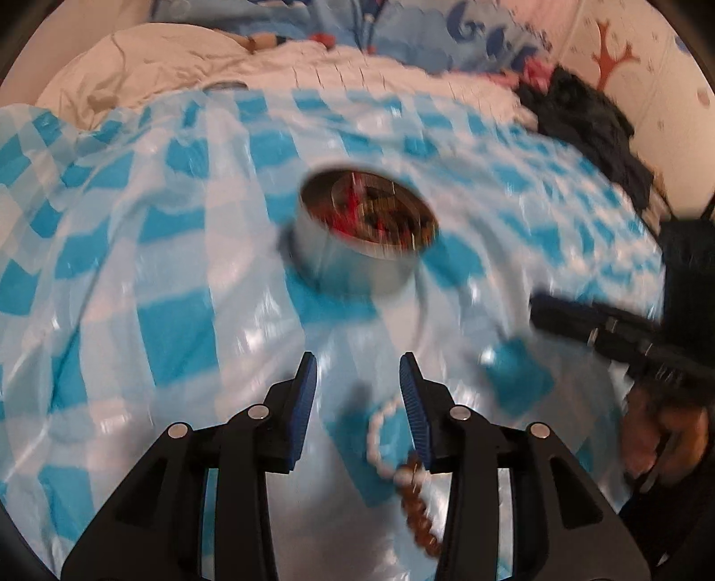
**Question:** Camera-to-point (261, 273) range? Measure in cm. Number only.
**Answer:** 17.1

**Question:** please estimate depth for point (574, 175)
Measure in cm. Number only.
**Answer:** 49.2

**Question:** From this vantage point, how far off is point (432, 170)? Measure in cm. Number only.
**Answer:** 31.0

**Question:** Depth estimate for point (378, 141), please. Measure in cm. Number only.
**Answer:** 33.4

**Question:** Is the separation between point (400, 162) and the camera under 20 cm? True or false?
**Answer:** False.

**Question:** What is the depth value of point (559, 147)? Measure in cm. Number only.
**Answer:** 54.8

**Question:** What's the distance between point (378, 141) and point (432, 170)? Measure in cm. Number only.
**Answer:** 8.7

